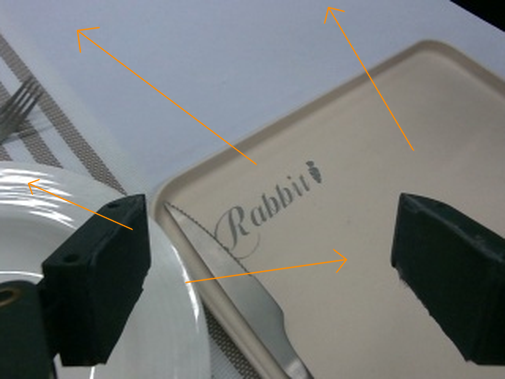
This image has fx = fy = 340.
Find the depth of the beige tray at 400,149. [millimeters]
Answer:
290 millimetres
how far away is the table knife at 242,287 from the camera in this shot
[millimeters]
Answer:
199 millimetres
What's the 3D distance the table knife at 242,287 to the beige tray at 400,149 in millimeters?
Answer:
183 millimetres
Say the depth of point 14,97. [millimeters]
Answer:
246 millimetres
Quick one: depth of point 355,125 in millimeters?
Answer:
295 millimetres
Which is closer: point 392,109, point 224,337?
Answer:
Point 224,337
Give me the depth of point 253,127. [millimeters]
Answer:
277 millimetres
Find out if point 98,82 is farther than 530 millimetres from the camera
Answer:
No
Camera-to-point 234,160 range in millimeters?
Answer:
249 millimetres
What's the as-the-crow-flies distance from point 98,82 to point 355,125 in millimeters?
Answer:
215 millimetres
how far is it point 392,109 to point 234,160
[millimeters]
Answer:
165 millimetres
